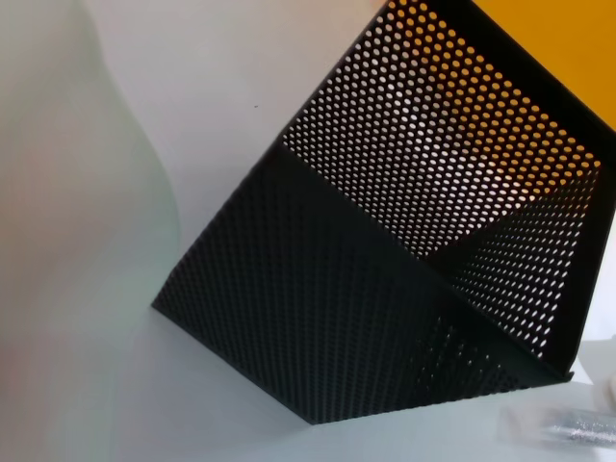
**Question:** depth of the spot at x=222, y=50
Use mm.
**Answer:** 247 millimetres

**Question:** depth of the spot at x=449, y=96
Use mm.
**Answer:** 165 millimetres

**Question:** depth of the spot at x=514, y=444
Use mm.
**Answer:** 236 millimetres

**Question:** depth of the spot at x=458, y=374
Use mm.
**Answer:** 129 millimetres

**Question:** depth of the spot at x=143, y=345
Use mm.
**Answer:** 190 millimetres

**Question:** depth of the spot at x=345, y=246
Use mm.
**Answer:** 116 millimetres

